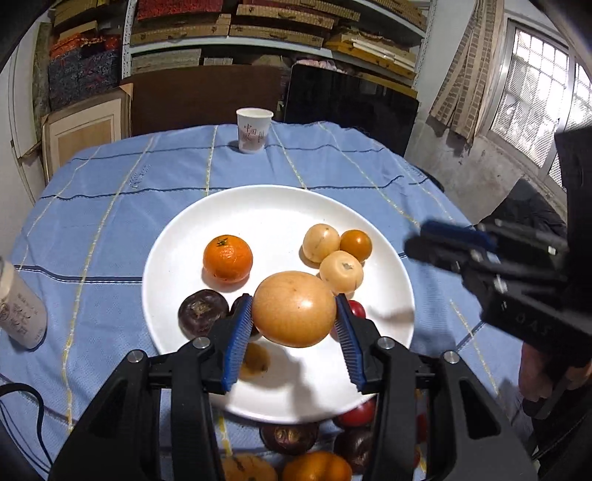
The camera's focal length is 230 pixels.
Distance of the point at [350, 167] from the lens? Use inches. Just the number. 18.0
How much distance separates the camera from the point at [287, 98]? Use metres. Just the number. 1.057
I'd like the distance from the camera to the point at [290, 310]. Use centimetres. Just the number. 10.1
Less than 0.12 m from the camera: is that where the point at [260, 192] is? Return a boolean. False
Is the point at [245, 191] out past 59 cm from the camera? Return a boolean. False
